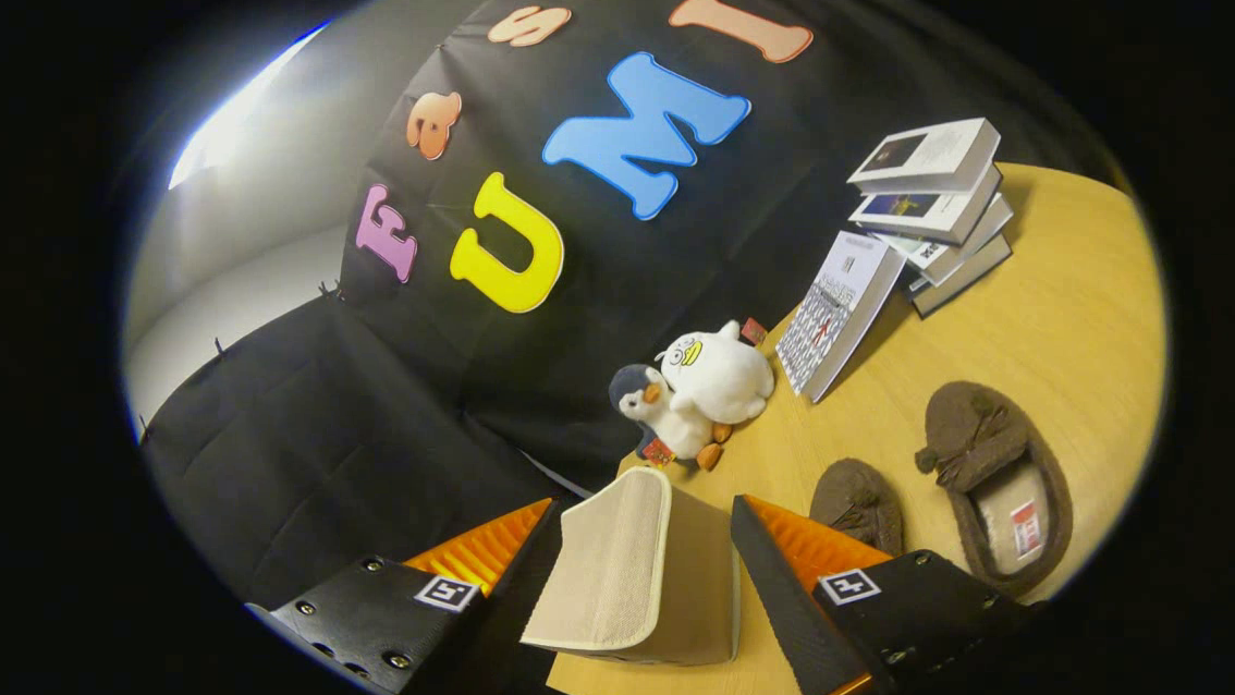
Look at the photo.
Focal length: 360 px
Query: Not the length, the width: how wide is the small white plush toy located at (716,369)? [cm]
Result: 16.2 centimeters.
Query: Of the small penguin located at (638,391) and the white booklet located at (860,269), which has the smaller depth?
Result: The white booklet.
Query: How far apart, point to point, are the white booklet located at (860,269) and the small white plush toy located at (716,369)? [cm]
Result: 27.6 centimeters.
